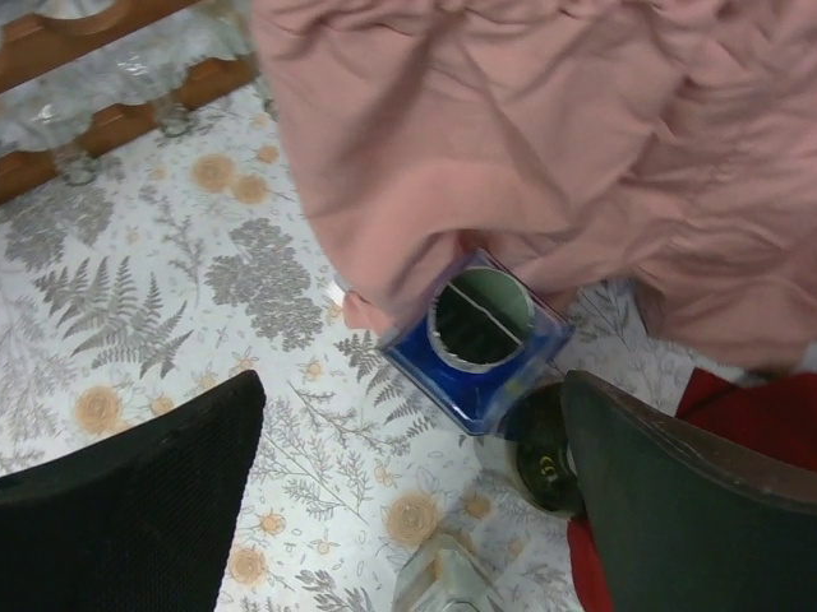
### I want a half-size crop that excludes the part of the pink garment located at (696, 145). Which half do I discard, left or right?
right

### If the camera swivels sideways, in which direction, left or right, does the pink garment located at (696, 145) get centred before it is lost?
right

